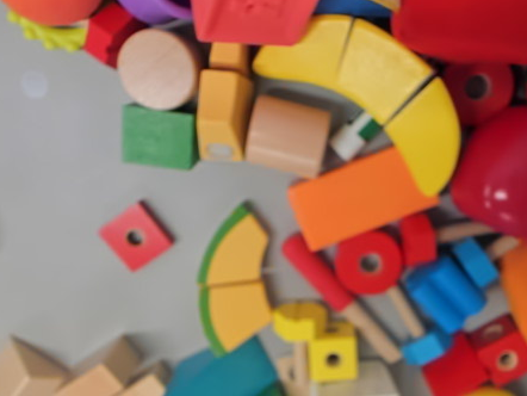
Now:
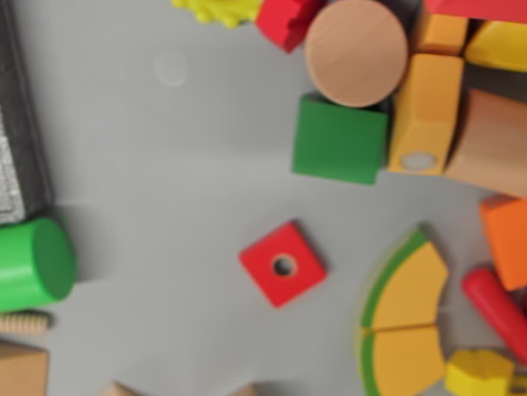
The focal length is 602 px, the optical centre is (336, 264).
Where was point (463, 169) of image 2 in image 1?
[257, 156]
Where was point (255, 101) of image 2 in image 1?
[102, 107]
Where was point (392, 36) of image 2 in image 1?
[181, 57]
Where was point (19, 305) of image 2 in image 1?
out of view
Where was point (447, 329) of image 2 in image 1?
[274, 286]
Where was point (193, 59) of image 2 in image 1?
[50, 75]
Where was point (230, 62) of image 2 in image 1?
[79, 77]
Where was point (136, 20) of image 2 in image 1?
[3, 48]
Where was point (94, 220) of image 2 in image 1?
out of view
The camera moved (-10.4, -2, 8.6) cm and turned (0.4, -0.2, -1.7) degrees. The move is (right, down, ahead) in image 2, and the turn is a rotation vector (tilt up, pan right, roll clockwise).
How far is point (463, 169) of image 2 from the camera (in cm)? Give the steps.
In image 1: (257, 156)
Lens distortion: small
Corrected for the turn = (257, 156) rotated by (-0.4, 0.2, 1.7) degrees = (262, 158)
Disparity in x = 262 − 463 = -201 px
Pixels from centre = 262 − 336 = -74 px
Depth = (focal length × move right − pixels from centre × move ahead) / disparity = (602 × (-10.4) − (-74) × 8.6) / (-201) = (-6260.8 − (-636.4)) / (-201) = -5624.4 / (-201) = 28.0 cm
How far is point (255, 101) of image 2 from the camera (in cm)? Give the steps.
In image 1: (102, 107)
Lens distortion: small
Corrected for the turn = (102, 107) rotated by (-0.4, 0.2, 1.7) degrees = (110, 105)
Disparity in x = 110 − 255 = -145 px
Pixels from centre = 110 − 336 = -226 px
Depth = (focal length × move right − pixels from centre × move ahead) / disparity = (602 × (-10.4) − (-226) × 8.6) / (-145) = (-6260.8 − (-1943.6)) / (-145) = -4317.2 / (-145) = 29.8 cm
